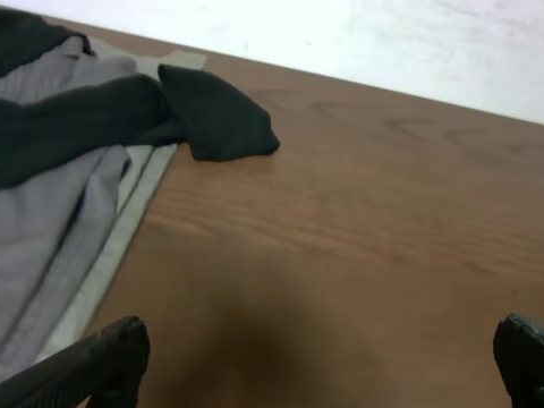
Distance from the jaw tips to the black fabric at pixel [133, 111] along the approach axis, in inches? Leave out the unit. 11.2
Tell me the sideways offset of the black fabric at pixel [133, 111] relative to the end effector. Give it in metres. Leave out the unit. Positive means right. -0.183
